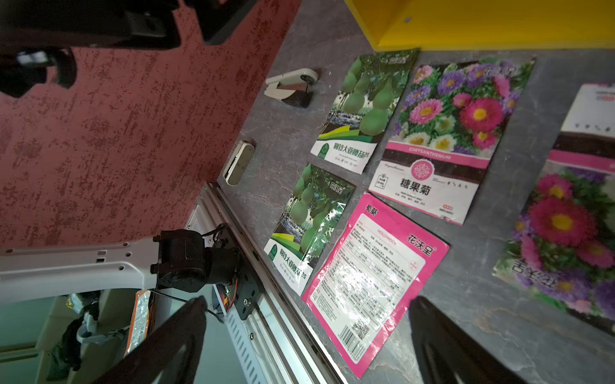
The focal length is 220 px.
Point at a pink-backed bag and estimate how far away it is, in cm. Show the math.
Pixel: (373, 276)
Endpoints: (328, 336), (408, 219)
Span in the image = √((408 - 328)² + (336 - 219)²) = 142 px
Actual span ≈ 17.4 cm
Depth = focal length × actual span / span in the image = 220 × 17.4 / 142 = 27.0 cm
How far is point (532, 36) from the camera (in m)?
0.21
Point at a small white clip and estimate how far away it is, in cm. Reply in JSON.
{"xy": [290, 84], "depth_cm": 45.1}
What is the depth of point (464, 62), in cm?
25.4
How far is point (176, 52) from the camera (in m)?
0.50
